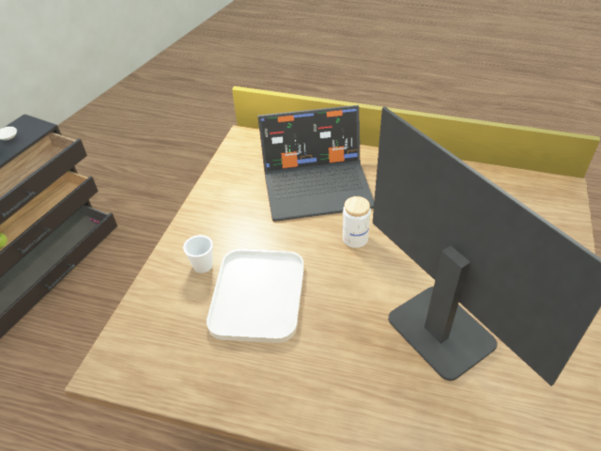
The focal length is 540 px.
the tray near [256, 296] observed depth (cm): 135
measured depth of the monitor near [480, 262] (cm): 102
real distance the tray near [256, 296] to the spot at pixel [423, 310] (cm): 41
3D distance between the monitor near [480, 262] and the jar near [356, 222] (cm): 42
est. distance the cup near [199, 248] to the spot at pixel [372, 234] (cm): 47
